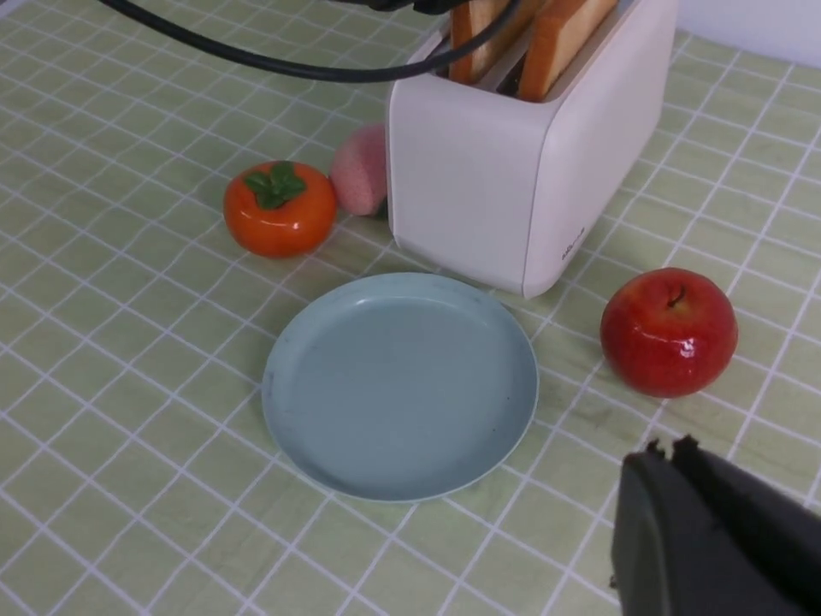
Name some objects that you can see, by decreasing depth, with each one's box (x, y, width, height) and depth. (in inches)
pink fruit: [328, 124, 59, 92]; 24.0 in
blue-gray plate: [262, 273, 277, 229]; 21.4 in
white toaster: [387, 0, 290, 299]; 19.4 in
red apple: [600, 268, 138, 130]; 18.6 in

